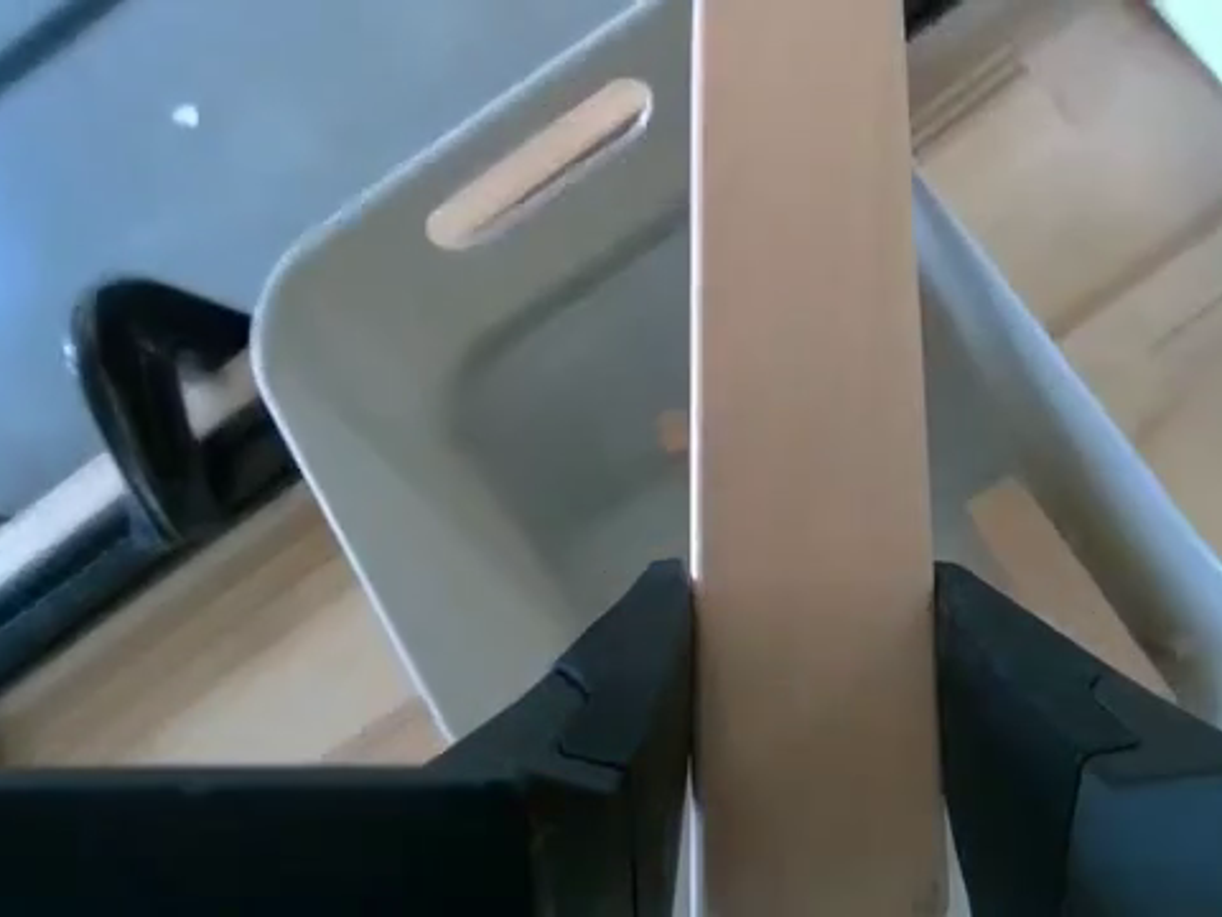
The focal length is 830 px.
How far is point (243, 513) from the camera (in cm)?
24.2
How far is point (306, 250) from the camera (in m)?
0.163
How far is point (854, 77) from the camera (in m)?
0.105
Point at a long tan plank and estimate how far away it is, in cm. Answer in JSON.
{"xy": [800, 357], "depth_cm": 9.9}
